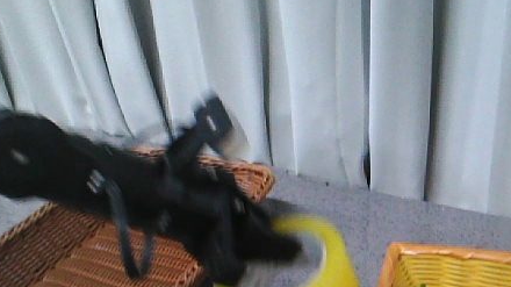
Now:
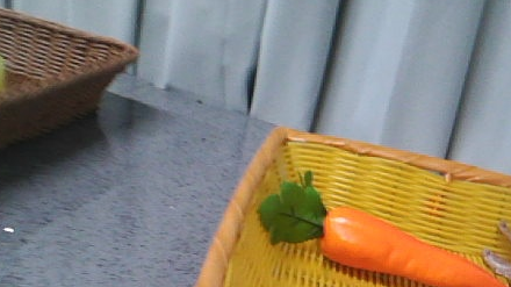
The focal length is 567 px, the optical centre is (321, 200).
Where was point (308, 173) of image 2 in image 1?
[422, 286]
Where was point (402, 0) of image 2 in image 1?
[489, 90]
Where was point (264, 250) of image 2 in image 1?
out of view
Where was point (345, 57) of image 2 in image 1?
[445, 135]
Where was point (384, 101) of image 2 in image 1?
[486, 171]
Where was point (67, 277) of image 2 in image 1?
out of view
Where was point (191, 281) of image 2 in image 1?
out of view
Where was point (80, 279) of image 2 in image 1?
out of view
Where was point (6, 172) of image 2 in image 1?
out of view
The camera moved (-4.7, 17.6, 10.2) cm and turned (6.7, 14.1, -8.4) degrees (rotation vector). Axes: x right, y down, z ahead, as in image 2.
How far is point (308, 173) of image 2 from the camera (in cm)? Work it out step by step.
In image 1: (422, 286)
Lens distortion: small
Corrected for the turn = (422, 286) rotated by (-6.7, -14.1, 8.4) degrees = (264, 358)
Parallax in y = 358 - 173 = 185 px
Pixels from centre = 358 - 200 = 158 px
Depth = (focal length * move down - pixels from centre * move ahead) / parallax = (567 * 17.6 - 158 * 10.2) / 185 = (9979.2 - 1611.6) / 185 = 8367.6 / 185 = 45.2 cm
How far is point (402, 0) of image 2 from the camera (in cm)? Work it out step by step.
In image 1: (489, 90)
Lens distortion: small
Corrected for the turn = (489, 90) rotated by (-6.7, -14.1, 8.4) degrees = (352, 175)
Parallax in y = 175 - 0 = 175 px
Pixels from centre = 175 - 200 = -25 px
Depth = (focal length * move down - pixels from centre * move ahead) / parallax = (567 * 17.6 - (-25) * 10.2) / 175 = (9979.2 - (-255)) / 175 = 10234.2 / 175 = 58.5 cm
